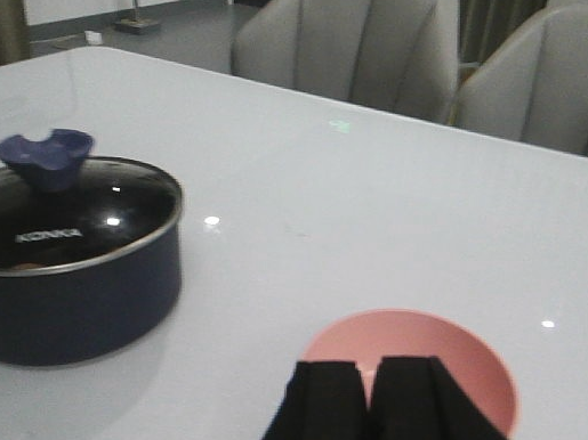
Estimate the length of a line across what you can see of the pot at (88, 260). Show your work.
Actual span ~ 15.6 cm
Edge pixels: (87, 135), (87, 358)
Apparent span = 358 - 135 = 223 px
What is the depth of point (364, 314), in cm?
38.3
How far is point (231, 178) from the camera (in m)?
0.668
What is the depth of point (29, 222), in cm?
36.8
